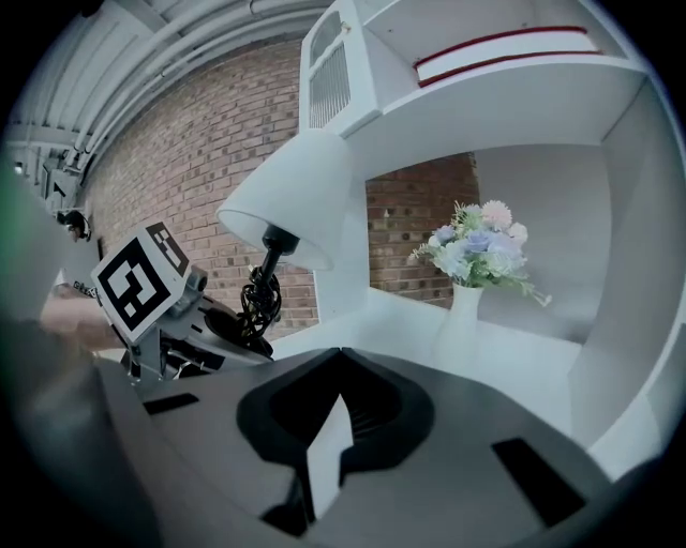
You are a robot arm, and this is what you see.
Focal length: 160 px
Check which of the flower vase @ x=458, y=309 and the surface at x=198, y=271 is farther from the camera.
The flower vase @ x=458, y=309 is further.
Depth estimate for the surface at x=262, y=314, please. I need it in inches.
Roughly 6.7 in from the viewpoint.
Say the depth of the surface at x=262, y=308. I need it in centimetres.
17.0 cm from the camera.
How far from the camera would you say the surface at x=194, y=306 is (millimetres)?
Approximately 131 mm.
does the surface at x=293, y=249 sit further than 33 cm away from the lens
no
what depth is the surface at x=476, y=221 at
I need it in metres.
That's 0.227 m.
